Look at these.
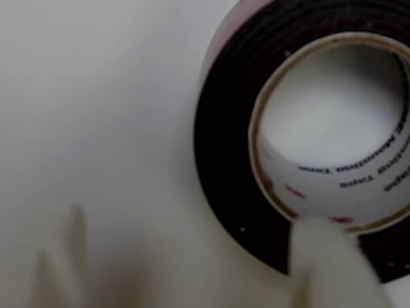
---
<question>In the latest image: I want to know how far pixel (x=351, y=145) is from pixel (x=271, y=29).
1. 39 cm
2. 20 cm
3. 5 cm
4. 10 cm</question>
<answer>3</answer>
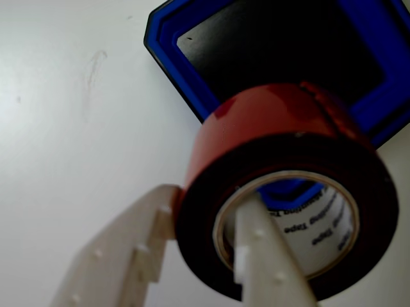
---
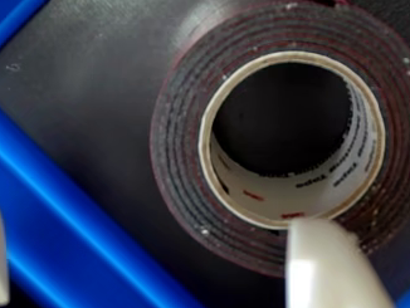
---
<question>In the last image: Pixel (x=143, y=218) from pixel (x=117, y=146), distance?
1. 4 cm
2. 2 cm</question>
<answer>2</answer>
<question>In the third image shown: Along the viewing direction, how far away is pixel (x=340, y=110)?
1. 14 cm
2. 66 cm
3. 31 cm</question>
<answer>1</answer>
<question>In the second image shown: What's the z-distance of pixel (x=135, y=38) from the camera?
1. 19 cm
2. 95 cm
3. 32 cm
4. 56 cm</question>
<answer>1</answer>
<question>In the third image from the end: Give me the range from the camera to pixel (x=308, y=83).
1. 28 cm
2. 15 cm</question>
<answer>2</answer>
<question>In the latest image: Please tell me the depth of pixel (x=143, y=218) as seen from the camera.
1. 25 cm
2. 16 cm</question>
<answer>2</answer>
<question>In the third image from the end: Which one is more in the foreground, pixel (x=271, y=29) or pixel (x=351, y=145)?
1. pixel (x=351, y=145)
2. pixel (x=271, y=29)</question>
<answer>2</answer>
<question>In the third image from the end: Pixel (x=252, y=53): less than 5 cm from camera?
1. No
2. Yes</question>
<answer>1</answer>
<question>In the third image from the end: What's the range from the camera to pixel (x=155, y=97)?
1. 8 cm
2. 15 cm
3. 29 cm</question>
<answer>2</answer>
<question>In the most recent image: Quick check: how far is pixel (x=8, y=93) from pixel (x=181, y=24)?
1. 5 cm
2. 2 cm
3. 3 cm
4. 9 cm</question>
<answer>1</answer>
